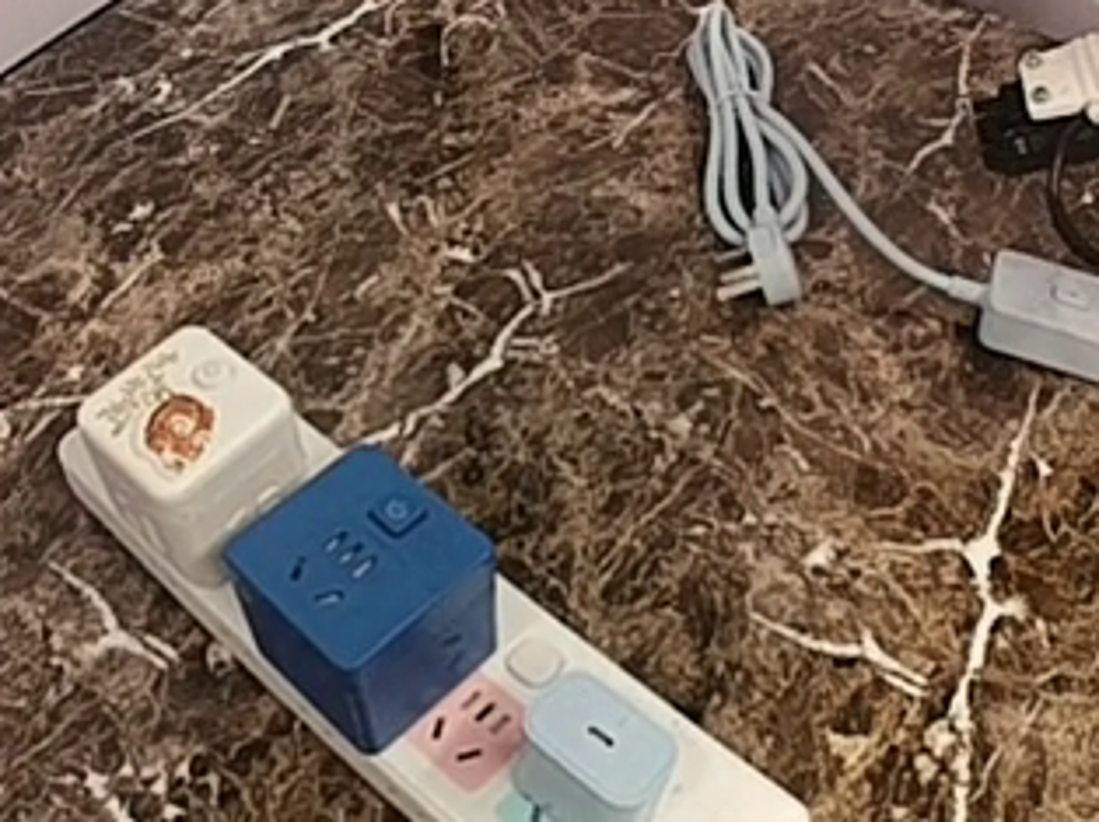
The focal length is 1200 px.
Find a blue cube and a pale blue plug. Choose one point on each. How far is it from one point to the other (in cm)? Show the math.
Blue cube: at (365, 585), depth ≈ 33.5 cm
Pale blue plug: at (593, 764), depth ≈ 31.6 cm
Offset across the image ≈ 7.8 cm
Depth offset = 33.5 - 31.6 = 1.9 cm
Total distance = √(offset across the image² + depth offset²) = √(7.8² + 1.9²) = 8.0 cm
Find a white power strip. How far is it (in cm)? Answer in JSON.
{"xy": [1051, 316], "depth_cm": 48.9}
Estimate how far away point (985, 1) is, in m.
0.782
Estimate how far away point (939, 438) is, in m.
0.479
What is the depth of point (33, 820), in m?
0.376
